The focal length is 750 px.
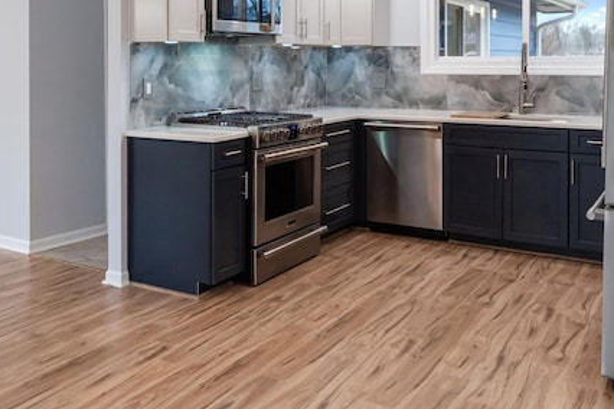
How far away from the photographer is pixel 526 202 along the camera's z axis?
17.1ft

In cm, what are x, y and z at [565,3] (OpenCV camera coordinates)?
(194, -151, 562)

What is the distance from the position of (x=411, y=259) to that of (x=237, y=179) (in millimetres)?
1483

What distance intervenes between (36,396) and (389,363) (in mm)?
1479

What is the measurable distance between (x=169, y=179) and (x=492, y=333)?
1.96 m

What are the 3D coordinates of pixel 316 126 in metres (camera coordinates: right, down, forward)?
(0.06, -0.52, 4.97)

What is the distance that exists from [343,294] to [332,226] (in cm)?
132

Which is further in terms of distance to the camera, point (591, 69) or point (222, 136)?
point (591, 69)

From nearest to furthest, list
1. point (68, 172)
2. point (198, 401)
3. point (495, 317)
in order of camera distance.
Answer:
point (198, 401)
point (495, 317)
point (68, 172)

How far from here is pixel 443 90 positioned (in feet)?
20.0

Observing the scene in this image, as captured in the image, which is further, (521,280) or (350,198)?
(350,198)

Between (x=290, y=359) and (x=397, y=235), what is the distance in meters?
2.71

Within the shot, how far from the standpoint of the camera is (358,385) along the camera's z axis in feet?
10.0

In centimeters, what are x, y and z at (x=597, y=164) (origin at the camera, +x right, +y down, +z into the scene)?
(190, -26, 487)

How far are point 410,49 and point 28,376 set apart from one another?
13.9ft

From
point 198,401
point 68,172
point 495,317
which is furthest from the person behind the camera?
point 68,172

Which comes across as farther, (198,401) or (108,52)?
(108,52)

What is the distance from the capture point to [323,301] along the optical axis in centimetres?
418

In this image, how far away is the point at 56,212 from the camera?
5.45 metres

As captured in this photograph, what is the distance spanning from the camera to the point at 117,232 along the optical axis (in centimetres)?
442

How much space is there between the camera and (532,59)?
570 centimetres

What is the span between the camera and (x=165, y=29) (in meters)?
4.32

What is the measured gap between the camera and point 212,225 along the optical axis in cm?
414
